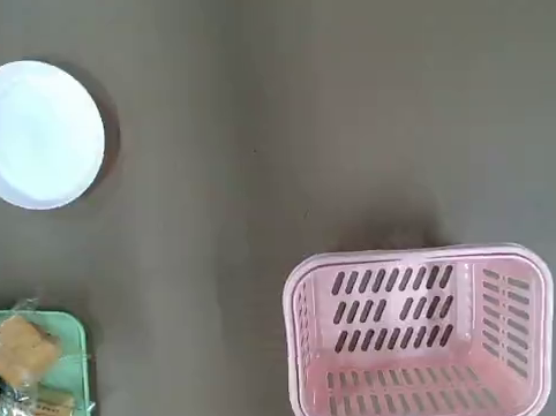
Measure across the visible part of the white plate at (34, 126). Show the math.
Real size ≈ 18.5 cm
Edge pixels: (34, 61), (34, 209)
Apparent size = 209 − 61 = 148 px
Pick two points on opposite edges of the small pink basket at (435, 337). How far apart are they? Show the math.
Real size ≈ 27.2 cm
Edge pixels: (289, 348), (550, 334)
Apparent size = √((550 − 289)² + (348 − 334)²) = 261 px
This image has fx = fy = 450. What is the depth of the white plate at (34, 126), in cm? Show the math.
Depth = focal length × real size ÷ apparent size = 450 × 18.5 ÷ 148 = 56.2 cm
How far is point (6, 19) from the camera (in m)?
0.563
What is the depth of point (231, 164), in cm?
58.5
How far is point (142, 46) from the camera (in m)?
0.565
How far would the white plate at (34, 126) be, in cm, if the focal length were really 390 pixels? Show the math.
Depth = focal length × real size ÷ apparent size = 390 × 18.5 ÷ 148 = 48.8 cm
